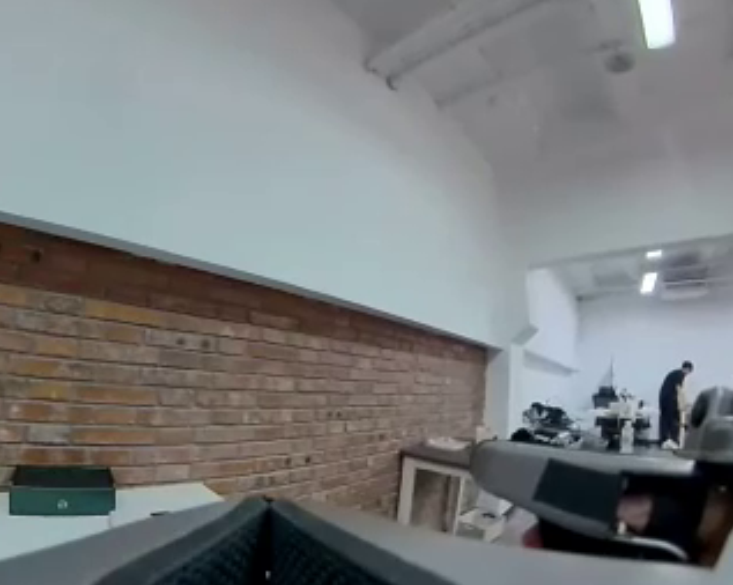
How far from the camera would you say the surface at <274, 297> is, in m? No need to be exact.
1.3

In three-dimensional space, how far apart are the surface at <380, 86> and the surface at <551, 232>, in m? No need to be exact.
2.0

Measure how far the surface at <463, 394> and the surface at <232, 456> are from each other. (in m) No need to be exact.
1.9

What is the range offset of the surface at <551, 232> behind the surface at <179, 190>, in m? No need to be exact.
2.2

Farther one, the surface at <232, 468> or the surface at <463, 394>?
surface at <463, 394>

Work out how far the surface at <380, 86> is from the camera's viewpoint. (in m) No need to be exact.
2.0

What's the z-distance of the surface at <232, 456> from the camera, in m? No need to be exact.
1.0

